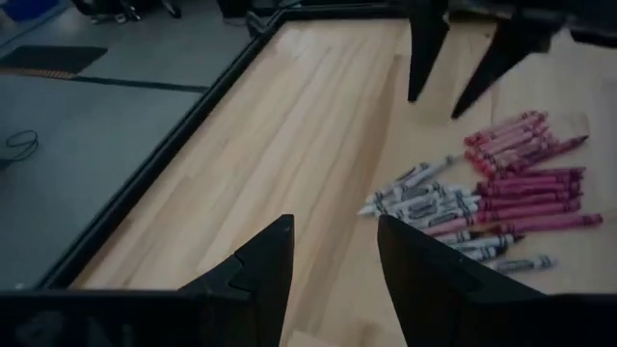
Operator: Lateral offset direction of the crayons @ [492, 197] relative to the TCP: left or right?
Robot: right
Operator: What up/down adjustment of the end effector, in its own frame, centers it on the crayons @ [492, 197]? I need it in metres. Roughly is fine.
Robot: down by 0.06 m
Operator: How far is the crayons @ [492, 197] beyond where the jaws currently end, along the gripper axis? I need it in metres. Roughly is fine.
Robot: 0.18 m
